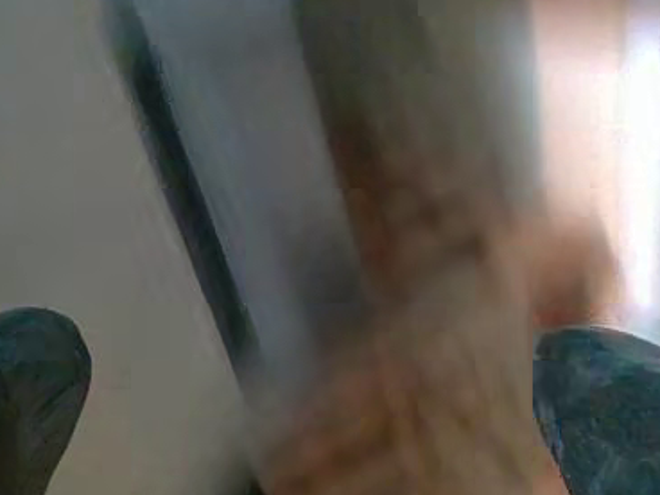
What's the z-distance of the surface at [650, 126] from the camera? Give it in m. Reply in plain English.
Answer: In camera coordinates, the surface at [650, 126] has a depth of 0.347 m.
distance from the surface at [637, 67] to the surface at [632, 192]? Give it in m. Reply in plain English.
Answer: distance from the surface at [637, 67] to the surface at [632, 192] is roughly 0.067 m
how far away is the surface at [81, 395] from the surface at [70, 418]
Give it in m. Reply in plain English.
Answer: A string stretched from the surface at [70, 418] to the surface at [81, 395] would measure 0.005 m.
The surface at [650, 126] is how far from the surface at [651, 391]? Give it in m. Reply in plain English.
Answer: The estimated distance from the surface at [650, 126] to the surface at [651, 391] is 0.299 m.
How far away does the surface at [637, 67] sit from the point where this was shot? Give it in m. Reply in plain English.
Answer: The surface at [637, 67] is at a depth of 0.332 m.
